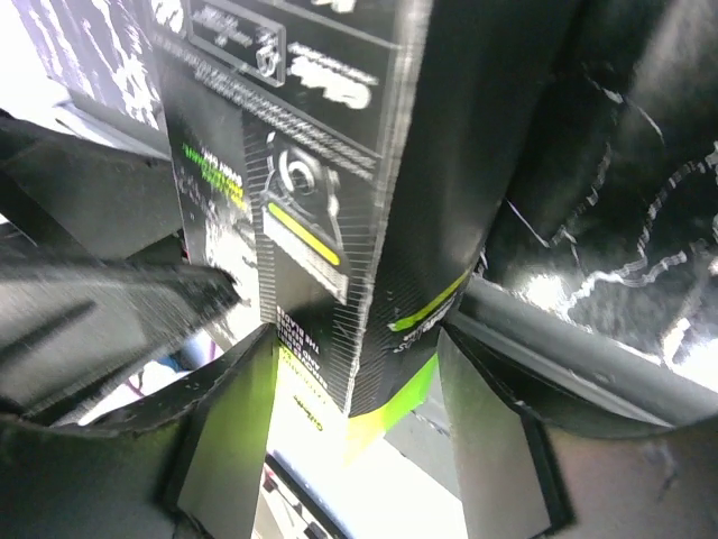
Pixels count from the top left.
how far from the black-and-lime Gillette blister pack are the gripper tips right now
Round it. Approx. 0.08 m
